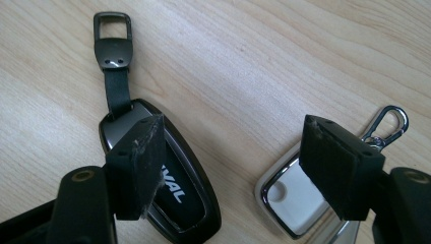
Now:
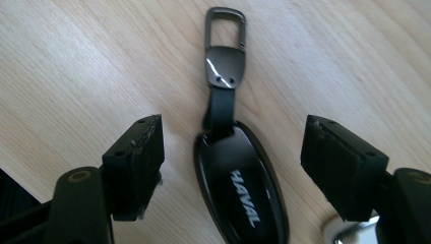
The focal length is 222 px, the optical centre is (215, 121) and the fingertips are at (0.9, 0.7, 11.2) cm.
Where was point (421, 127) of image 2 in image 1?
[306, 78]
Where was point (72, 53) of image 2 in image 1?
out of view
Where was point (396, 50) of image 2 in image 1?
[262, 23]
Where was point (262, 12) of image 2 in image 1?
[146, 13]
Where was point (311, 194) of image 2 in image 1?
[233, 160]
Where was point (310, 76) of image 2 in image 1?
[199, 54]
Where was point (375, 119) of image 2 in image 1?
[266, 79]
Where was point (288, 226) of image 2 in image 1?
[215, 196]
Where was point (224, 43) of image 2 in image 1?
[112, 36]
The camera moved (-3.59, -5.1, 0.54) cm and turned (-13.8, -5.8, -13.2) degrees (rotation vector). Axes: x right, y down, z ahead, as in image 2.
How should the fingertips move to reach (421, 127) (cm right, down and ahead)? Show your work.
In image 1: (306, 78)
Lens distortion: small
Corrected for the turn = (306, 78) rotated by (13.8, 5.8, 13.2) degrees = (356, 44)
Shift in y = 44 - 127 = -83 px
Pixels from centre = 44 - 121 = -77 px
Depth = (focal length × move down - pixels from centre × move ahead) / shift = (222 × (-5.1) - (-77) × 0.54) / (-83) = (-1132.2 - (-41.58)) / (-83) = -1090.62 / (-83) = 13.1 cm
Right of the camera ≈ 12.3 cm
Down from the camera ≈ 0.3 cm
From the fingertips = (right, down, depth) - fingertips = (12.3, 0.3, 13.1) - (0.9, 0.7, 11.2) = (11.4, -0.4, 1.9) cm
Between the fingers? no
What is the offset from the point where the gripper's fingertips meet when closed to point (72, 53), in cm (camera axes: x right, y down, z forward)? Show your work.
In image 1: out of view, so can't triangulate
Depth by eye ≈ 12.0 cm
Right of the camera = (x - centre x) × depth / focal length = (72 - 215) × 12.0 / 222 = -7.7 cm
Down from the camera = (y - centre y) × depth / focal length = (53 - 121) × 12.0 / 222 = -3.7 cm
From the fingertips = (right, down, depth) - fingertips = (-7.7, -3.7, 12.0) - (0.9, 0.7, 11.2) = (-8.6, -4.4, 0.8) cm
Between the fingers? no
